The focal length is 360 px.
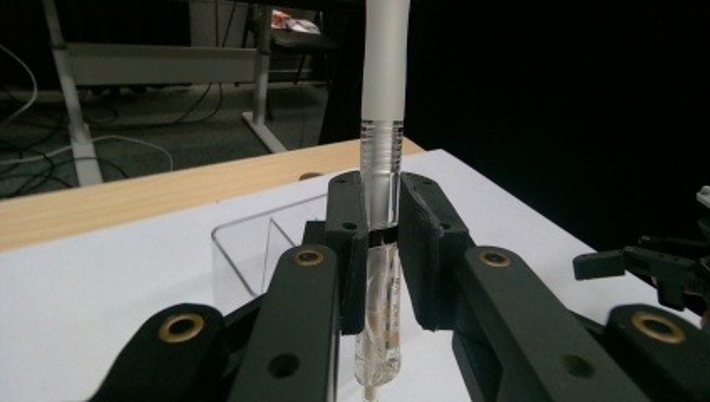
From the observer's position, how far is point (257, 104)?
1775 millimetres

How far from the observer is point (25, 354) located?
240 mm

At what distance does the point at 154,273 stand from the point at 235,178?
0.19m

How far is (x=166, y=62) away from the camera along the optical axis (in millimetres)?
1557

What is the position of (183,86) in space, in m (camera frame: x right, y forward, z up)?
(-0.980, 2.062, 0.656)

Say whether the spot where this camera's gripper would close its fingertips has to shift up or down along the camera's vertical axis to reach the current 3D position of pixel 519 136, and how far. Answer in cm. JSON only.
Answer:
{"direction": "up", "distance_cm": 16.5}

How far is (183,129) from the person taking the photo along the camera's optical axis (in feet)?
5.57

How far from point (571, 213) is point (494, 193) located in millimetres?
400

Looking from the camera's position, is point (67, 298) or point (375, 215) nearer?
point (375, 215)

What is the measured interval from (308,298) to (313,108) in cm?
227.4

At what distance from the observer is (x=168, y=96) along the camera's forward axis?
1.92m

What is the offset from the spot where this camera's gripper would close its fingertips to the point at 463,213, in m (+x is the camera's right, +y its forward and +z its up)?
(0.135, 0.377, -0.014)

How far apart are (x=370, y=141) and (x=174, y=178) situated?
0.41 metres

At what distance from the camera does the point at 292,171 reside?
51.6 cm

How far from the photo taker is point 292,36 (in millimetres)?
1819

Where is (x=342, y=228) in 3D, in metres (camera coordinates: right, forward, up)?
(-0.003, 0.082, -0.006)

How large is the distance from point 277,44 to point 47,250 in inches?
64.27

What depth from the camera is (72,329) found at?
258 millimetres

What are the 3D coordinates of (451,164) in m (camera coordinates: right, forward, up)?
(0.157, 0.595, 0.060)

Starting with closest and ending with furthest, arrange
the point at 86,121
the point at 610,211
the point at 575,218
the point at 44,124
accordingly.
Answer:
the point at 610,211 → the point at 575,218 → the point at 44,124 → the point at 86,121

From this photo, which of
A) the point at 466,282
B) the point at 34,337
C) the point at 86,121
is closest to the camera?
the point at 466,282

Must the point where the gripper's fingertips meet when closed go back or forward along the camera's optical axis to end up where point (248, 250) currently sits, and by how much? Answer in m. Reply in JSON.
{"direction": "forward", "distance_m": 0.143}

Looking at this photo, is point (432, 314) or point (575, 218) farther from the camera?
point (575, 218)

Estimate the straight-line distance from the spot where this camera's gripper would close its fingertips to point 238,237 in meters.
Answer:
0.16

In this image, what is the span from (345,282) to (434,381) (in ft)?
0.82

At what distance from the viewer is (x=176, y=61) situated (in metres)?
1.57

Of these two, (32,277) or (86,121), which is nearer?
(32,277)
